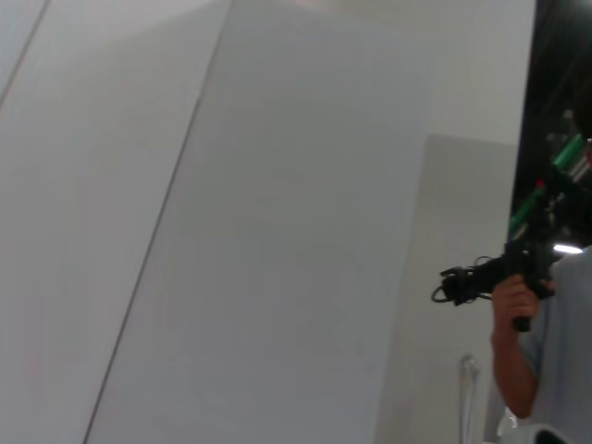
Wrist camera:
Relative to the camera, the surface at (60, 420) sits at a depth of 681 mm.
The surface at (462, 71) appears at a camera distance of 1907 mm.
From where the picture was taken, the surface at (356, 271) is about 847 mm away.
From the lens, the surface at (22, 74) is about 517 mm away.
